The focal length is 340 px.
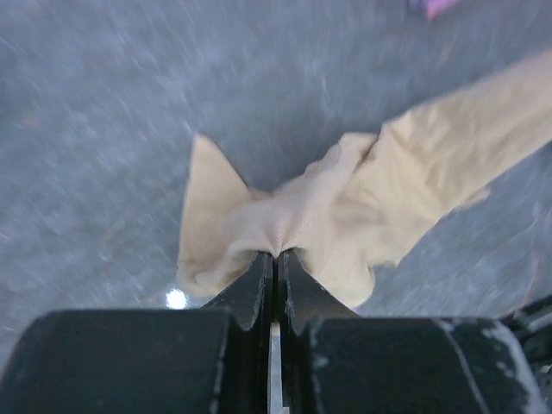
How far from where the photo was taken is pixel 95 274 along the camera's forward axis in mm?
400

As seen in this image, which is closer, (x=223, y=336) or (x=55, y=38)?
(x=223, y=336)

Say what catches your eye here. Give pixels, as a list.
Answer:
- cloth [345, 216]

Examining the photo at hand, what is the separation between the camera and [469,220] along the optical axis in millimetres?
469

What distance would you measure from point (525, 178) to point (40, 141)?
67.2 cm

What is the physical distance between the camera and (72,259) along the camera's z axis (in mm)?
400

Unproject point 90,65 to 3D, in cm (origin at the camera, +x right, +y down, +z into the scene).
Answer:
(-25.6, -19.3, 45.2)

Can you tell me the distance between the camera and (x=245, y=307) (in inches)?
3.10

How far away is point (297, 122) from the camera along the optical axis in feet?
1.540

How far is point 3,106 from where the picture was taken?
42.7cm

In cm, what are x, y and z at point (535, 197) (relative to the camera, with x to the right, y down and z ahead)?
(37.2, -1.5, 48.9)

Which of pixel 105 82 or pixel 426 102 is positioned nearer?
pixel 105 82

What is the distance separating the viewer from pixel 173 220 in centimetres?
42.3

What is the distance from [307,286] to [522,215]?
20.29 inches

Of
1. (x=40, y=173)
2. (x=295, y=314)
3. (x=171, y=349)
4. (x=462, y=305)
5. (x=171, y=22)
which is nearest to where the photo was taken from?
(x=171, y=349)

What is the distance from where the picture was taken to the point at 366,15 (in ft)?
1.703

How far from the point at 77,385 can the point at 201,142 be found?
43.8 centimetres

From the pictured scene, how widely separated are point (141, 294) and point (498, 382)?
42.5cm
